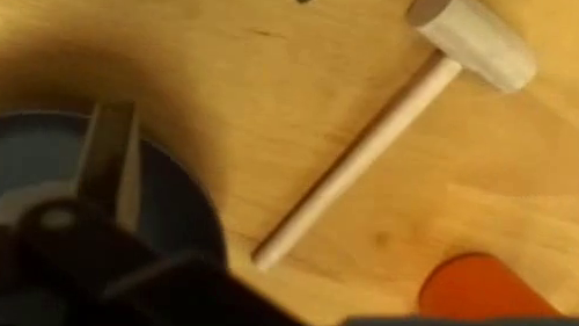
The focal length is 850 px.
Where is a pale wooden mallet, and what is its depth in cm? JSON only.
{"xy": [456, 22], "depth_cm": 39.9}
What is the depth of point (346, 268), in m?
0.468
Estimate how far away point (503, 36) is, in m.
0.407
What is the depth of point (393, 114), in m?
0.433
